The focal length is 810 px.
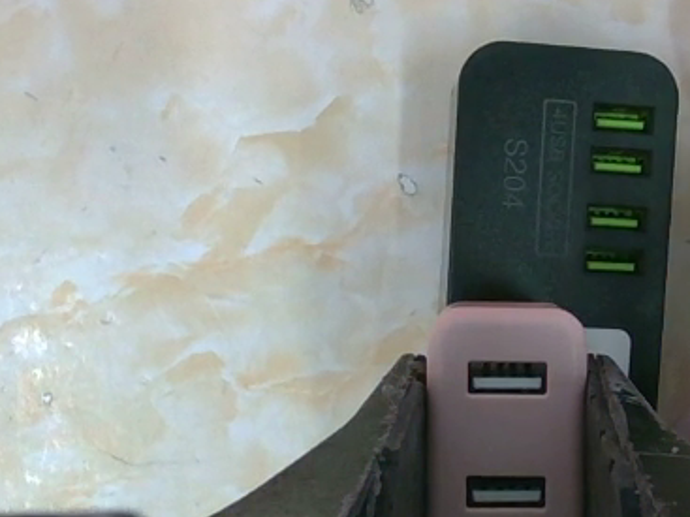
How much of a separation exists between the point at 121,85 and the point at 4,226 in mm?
44

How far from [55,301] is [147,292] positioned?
22 mm

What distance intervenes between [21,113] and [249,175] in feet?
0.178

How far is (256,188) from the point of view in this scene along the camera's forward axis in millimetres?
205

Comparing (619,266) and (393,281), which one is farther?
(393,281)

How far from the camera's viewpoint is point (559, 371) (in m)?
0.121

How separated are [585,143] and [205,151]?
0.301 feet

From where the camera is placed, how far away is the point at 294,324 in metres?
0.206

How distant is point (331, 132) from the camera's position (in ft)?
0.663

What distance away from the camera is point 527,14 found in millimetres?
195

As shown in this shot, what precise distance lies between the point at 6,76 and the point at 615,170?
0.471 ft

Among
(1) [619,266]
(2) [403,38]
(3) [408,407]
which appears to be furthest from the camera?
(2) [403,38]

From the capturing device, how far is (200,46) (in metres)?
0.204

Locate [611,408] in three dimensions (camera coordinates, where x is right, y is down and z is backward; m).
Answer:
(0.037, 0.021, -0.109)

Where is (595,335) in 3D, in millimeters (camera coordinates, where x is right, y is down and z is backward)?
(54, 17, -168)

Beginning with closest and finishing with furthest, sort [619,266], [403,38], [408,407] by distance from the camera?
1. [408,407]
2. [619,266]
3. [403,38]

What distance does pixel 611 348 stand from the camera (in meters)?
0.167

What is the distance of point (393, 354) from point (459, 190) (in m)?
0.053

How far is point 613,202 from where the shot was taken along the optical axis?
16.6 cm

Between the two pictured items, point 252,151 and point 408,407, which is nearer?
point 408,407

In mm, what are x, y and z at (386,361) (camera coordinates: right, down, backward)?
(11, 26, -204)

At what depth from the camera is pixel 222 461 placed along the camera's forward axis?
210mm
